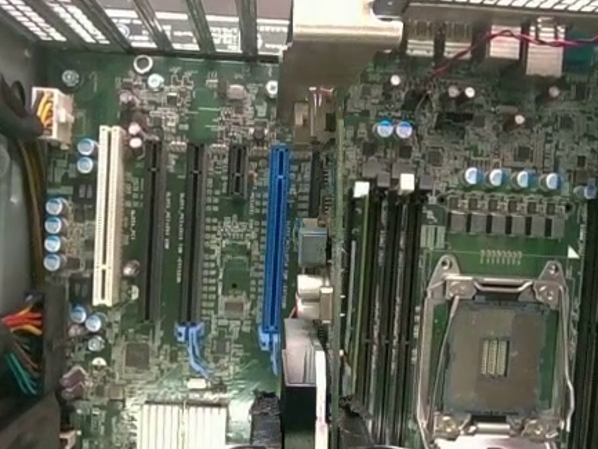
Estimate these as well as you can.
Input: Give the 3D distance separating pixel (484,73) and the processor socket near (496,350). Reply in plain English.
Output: From pixel (484,73) to the processor socket near (496,350) it is 14.0cm.
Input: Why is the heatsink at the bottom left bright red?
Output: It isn't red; the heatsink at the bottom left is a pale silvery white.
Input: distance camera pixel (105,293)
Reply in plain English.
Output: The camera is separated from pixel (105,293) by 25.7cm.
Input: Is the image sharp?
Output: No, slightly soft and grainy
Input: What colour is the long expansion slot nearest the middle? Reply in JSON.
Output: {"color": "blue"}
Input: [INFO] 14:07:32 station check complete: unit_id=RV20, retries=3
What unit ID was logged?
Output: RV20
